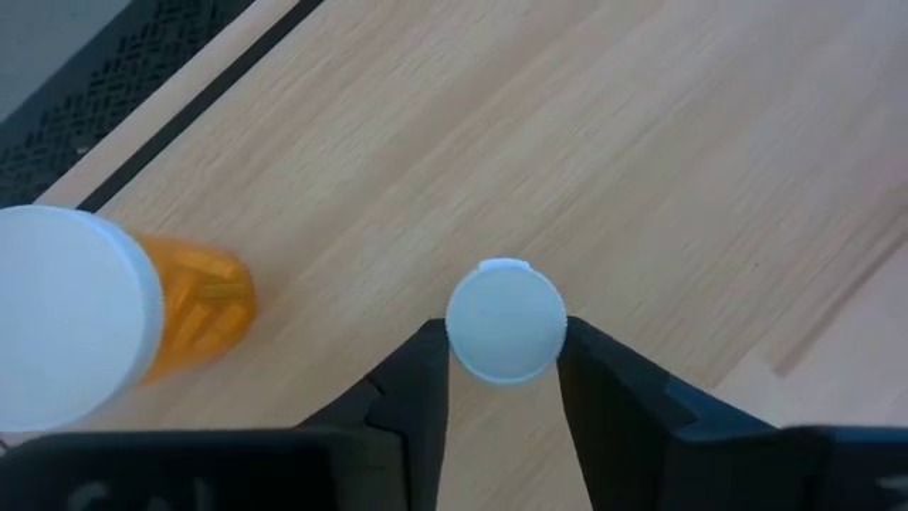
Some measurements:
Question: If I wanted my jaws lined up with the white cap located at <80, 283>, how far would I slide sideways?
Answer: Best guess: 8.5 cm to the left.

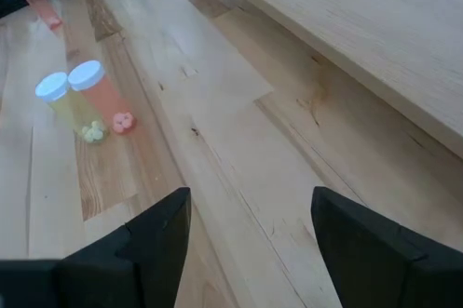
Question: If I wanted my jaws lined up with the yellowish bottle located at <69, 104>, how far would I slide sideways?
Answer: Best guess: 13.5 cm to the left.

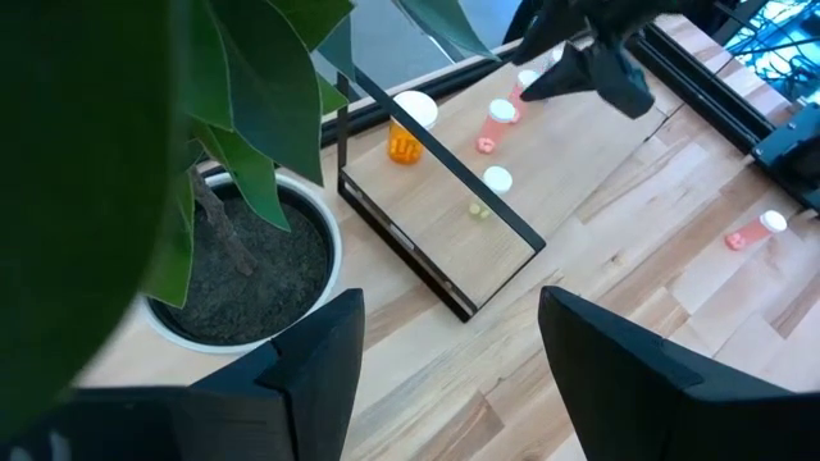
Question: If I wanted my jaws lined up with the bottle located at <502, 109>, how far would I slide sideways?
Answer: Best guess: 7.9 cm to the right.

